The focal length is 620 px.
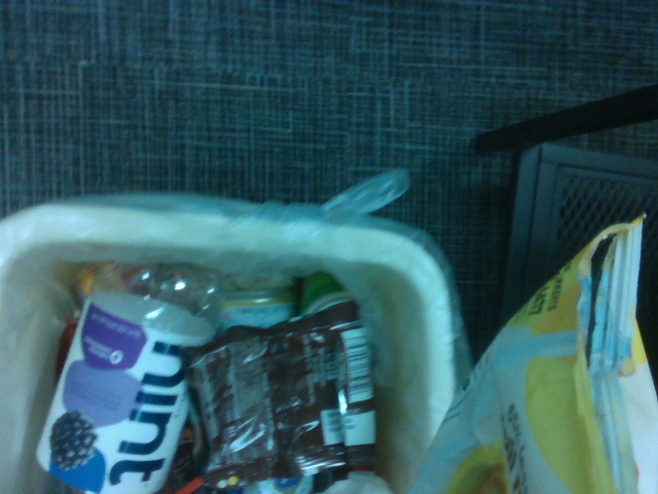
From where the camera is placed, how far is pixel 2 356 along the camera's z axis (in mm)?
305

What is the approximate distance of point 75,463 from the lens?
12.62 inches

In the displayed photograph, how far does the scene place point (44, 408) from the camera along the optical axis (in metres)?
0.36

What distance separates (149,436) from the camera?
330 millimetres
